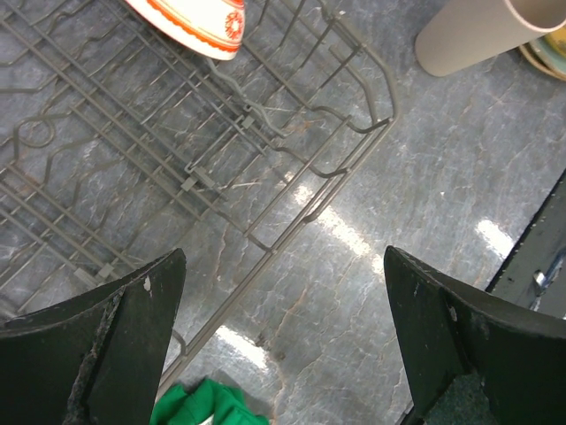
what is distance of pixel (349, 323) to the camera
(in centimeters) 37.0 cm
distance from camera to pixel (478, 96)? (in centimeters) 42.8 cm
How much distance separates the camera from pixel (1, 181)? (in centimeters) 28.5 cm
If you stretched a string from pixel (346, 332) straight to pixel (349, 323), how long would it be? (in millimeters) 10 mm
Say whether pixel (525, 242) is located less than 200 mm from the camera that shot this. no
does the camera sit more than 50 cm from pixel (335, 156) no
